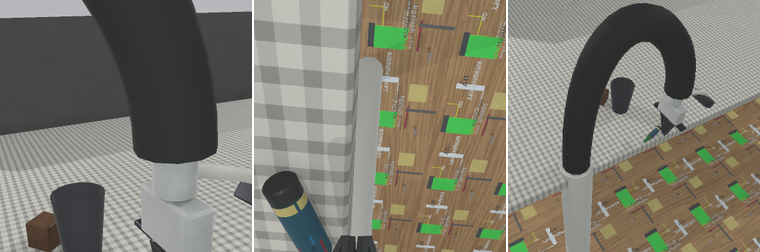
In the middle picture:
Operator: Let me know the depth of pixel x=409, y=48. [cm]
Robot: 95.7cm.
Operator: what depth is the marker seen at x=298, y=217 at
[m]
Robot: 0.137m.
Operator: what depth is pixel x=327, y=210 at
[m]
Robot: 0.155m.
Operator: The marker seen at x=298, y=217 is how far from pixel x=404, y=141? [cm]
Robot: 101.3cm.
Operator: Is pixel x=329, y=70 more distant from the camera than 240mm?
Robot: No.
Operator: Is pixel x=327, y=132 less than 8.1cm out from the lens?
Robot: No.
